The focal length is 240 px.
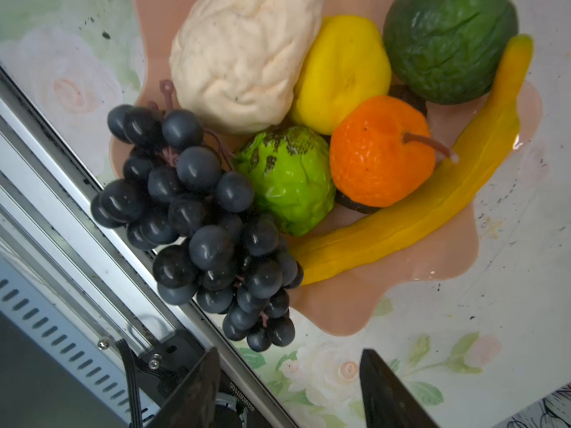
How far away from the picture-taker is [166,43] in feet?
0.457

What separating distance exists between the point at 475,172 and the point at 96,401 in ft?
1.260

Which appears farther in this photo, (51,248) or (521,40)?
(51,248)

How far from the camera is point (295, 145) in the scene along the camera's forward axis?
0.448ft

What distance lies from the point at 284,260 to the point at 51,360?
266mm

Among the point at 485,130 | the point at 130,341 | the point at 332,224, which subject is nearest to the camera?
the point at 485,130

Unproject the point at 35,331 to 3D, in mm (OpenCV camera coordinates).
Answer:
(-230, 101, 221)

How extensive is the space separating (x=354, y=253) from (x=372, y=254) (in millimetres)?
14

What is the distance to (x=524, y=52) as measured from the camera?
114mm

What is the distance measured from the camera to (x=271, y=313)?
0.467 ft

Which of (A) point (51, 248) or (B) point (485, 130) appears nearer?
(B) point (485, 130)

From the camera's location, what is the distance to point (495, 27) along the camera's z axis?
0.118m

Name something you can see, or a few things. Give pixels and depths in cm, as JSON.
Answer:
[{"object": "peach-pink scalloped dish", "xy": [344, 315], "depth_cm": 17.7}]

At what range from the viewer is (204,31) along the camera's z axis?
0.112 metres

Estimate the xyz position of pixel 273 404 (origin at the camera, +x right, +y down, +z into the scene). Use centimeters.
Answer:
(-1.2, 18.9, 24.5)

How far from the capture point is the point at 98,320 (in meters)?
0.224

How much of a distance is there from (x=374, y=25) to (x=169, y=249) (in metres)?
0.148

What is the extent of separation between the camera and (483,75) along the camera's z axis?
128 millimetres
